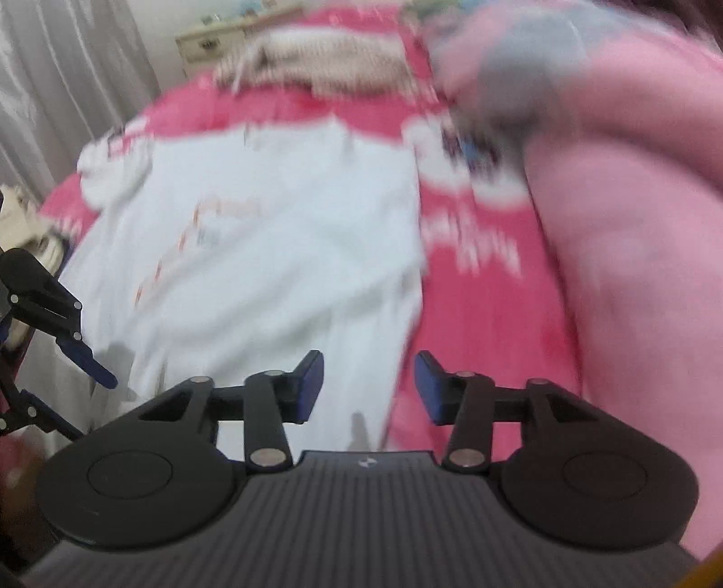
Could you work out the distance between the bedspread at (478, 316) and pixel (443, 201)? 15.0 centimetres.
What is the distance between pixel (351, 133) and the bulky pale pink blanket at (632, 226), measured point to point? 38.5 centimetres.
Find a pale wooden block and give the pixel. This image doesn't seem to have a pale wooden block in it.
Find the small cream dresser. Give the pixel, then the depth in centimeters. (208, 41), 112.7 centimetres
